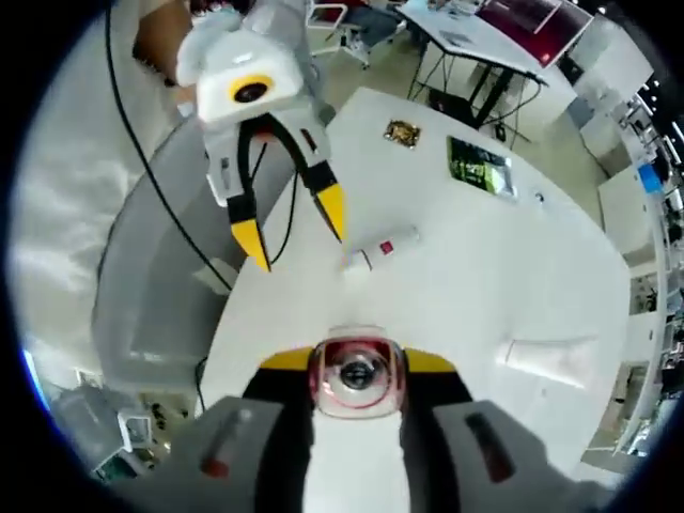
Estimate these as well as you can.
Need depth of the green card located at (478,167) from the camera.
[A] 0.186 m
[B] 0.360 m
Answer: [B]
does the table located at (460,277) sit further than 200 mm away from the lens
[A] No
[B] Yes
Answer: [B]
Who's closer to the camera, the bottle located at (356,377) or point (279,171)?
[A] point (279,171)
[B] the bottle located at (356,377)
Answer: [B]
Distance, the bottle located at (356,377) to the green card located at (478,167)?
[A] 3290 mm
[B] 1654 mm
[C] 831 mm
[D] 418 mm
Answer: [D]
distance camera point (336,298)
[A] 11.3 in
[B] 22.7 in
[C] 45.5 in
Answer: [A]
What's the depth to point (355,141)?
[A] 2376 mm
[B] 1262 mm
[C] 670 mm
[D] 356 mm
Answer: [D]
